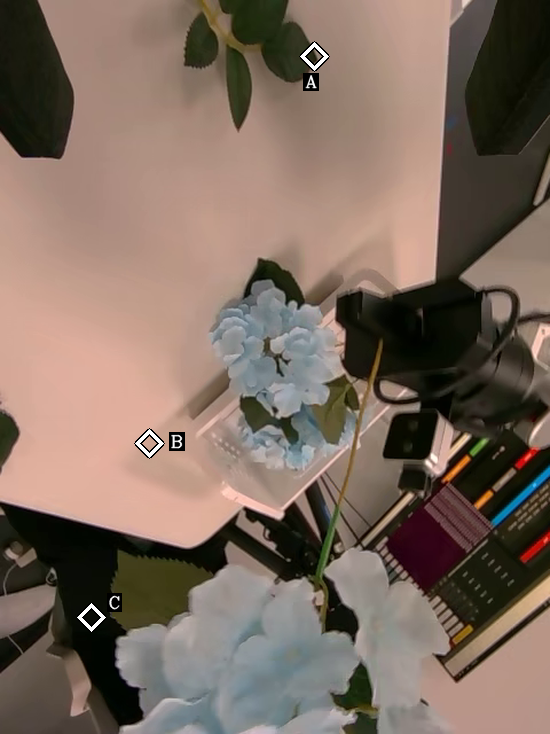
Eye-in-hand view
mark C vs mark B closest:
mark B
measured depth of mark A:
16.0 inches
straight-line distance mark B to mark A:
19.4 inches
